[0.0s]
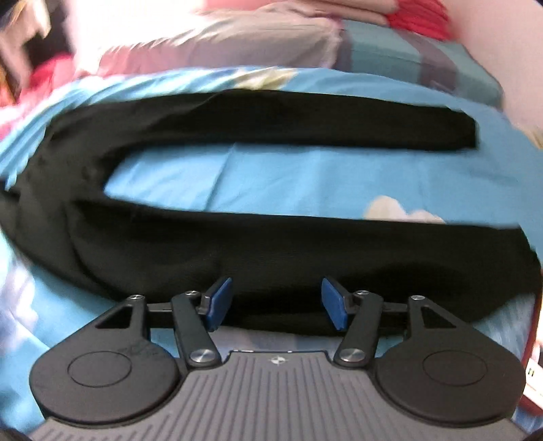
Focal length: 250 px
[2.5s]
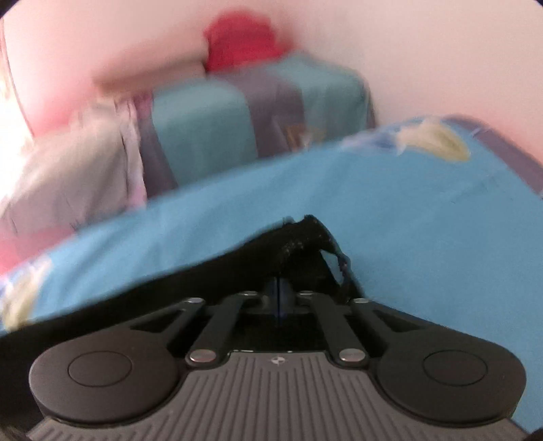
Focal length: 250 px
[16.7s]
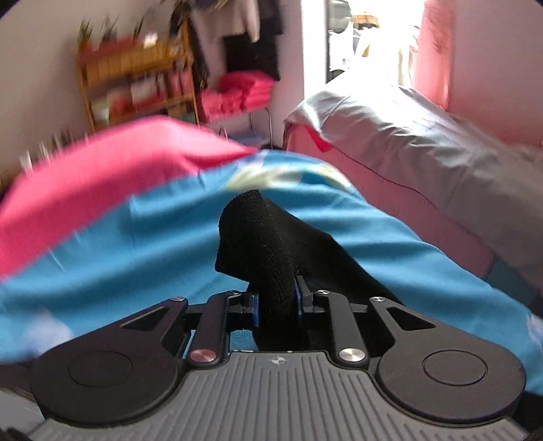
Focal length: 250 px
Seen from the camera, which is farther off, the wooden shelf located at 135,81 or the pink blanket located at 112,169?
The wooden shelf

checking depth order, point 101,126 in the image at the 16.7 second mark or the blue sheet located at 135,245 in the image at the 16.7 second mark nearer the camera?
The blue sheet located at 135,245 in the image at the 16.7 second mark

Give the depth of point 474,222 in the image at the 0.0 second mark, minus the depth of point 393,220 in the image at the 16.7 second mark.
-4.4 inches

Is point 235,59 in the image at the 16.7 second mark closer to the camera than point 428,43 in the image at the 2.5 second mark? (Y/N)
N

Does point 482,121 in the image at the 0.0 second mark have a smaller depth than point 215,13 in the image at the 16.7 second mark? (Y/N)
Y

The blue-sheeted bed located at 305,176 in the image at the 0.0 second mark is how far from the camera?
10.0 inches

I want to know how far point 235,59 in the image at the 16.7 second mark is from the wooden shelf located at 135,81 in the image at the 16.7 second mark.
31.1 inches

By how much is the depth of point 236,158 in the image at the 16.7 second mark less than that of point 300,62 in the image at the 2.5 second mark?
16.9 inches

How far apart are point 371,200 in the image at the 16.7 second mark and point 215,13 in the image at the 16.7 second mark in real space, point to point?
65.0 inches

